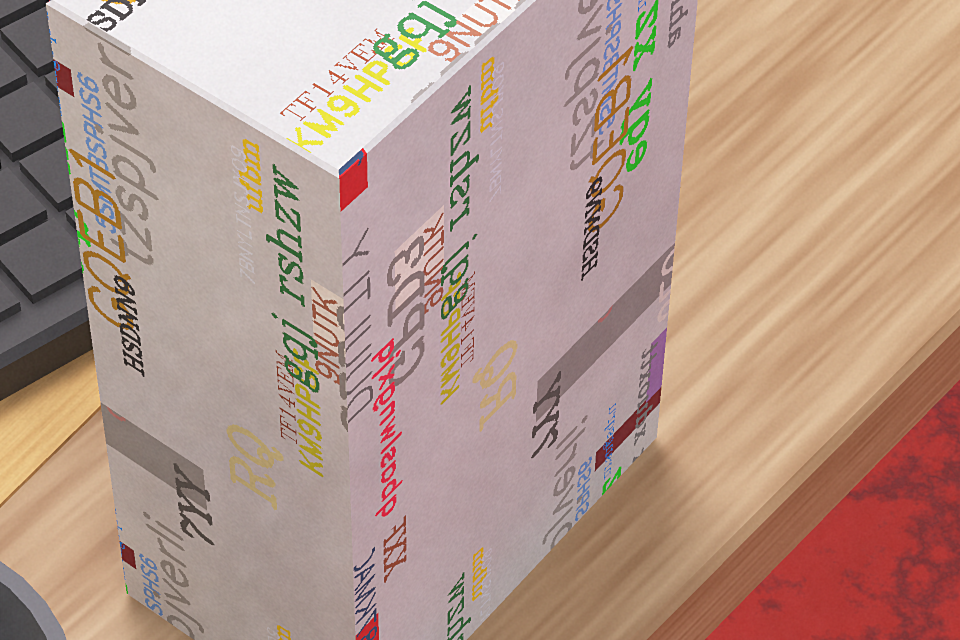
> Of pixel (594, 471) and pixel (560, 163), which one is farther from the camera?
Pixel (594, 471).
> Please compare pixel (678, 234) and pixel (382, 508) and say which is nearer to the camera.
Pixel (382, 508).
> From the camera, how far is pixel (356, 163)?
Around 46.9 cm.
